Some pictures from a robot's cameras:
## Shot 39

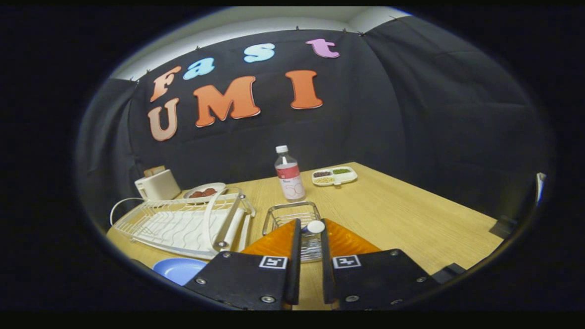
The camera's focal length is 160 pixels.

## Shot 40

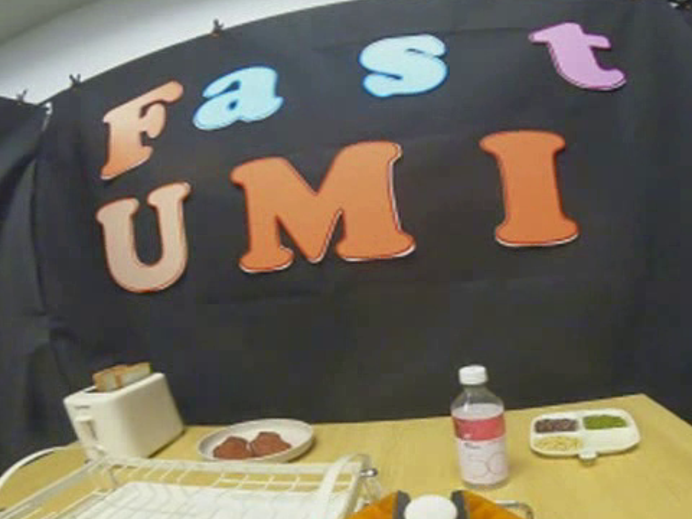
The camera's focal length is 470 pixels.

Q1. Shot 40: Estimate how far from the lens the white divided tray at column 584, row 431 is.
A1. Maybe 23.0 inches.

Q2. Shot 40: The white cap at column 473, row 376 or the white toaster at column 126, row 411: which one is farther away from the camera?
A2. The white toaster is further.

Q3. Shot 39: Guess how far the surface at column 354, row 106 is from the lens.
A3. Around 29.5 inches.

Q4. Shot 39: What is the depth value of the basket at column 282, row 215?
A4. 15.0 inches or so.

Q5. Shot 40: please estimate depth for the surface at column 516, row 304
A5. Depth: 32.1 inches.

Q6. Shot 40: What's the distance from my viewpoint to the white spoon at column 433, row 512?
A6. It's roughly 4.3 inches from the lens.

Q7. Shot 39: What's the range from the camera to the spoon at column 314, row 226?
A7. It's roughly 4.8 inches from the lens.

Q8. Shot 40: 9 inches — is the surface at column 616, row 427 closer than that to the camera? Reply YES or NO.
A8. NO.

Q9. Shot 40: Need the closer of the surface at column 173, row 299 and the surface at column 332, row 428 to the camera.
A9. It looks like the surface at column 332, row 428 is nearer.

